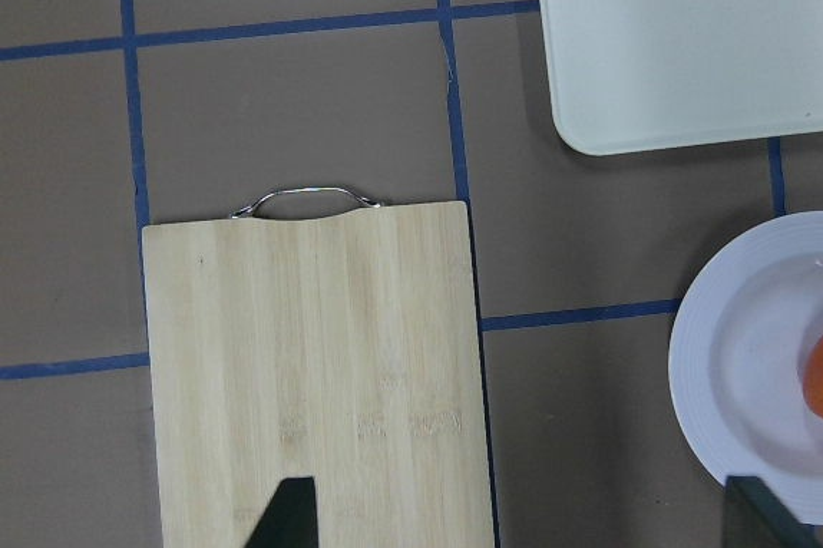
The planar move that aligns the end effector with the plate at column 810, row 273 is 9.5 in right and 0.3 in up.
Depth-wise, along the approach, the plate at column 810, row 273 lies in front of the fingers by 13.1 in.
